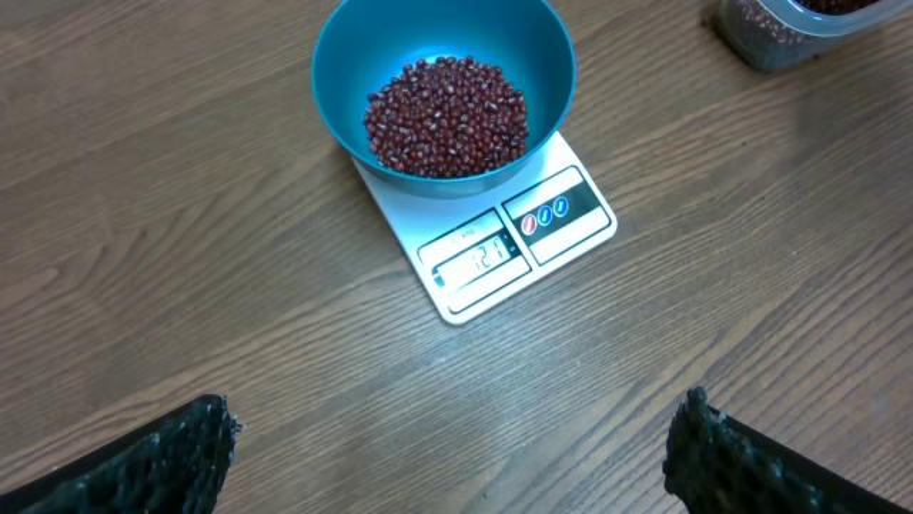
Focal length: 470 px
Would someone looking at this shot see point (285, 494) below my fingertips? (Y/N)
Y
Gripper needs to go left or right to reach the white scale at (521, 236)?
right
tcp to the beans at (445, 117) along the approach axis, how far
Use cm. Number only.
27.5
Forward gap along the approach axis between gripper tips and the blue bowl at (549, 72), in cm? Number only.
28.0
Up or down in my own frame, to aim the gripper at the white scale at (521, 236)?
down
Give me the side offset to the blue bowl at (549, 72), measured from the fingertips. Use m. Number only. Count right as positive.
0.064
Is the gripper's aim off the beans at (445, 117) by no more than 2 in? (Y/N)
Y
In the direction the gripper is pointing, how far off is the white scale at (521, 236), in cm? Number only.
24.9
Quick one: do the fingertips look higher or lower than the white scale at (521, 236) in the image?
lower
